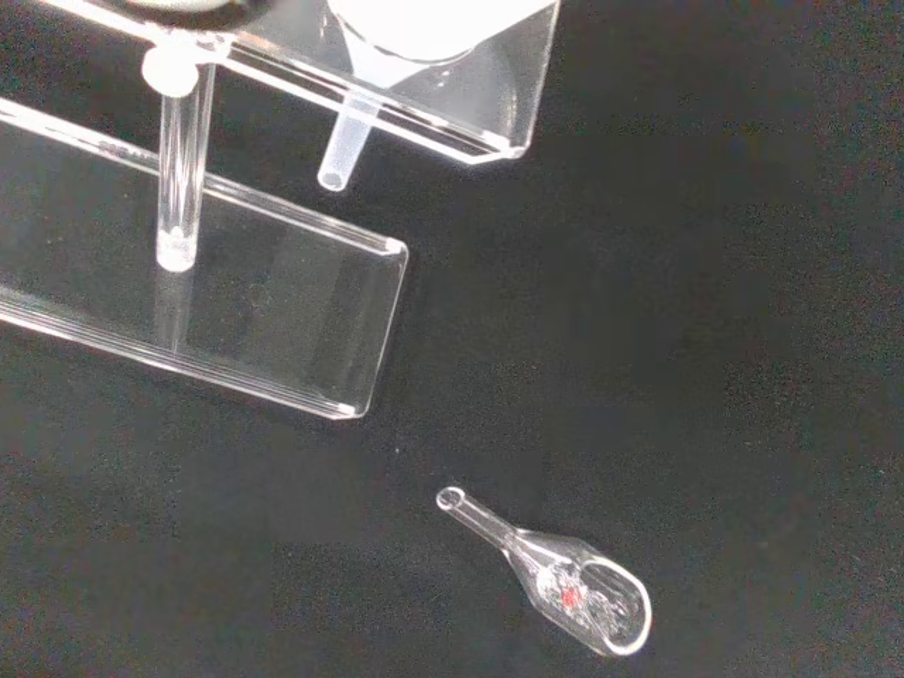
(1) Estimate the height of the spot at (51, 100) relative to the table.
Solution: Measured up from the table, the spot at (51, 100) is at 0.0 cm.
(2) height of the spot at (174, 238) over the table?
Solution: Measured up from the table, the spot at (174, 238) is at 3.0 cm.
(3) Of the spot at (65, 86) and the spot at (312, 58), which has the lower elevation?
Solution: Of the spot at (65, 86) and the spot at (312, 58), the spot at (65, 86) is lower.
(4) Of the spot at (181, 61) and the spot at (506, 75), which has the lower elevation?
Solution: Of the spot at (181, 61) and the spot at (506, 75), the spot at (181, 61) is lower.
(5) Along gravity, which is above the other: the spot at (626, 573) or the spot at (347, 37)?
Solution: The one that's higher is the spot at (347, 37).
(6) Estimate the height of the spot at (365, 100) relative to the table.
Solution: The spot at (365, 100) is 18.4 cm above the table.
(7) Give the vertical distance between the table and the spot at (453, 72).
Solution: Relative to the table, the height of the spot at (453, 72) is 18.7 cm.
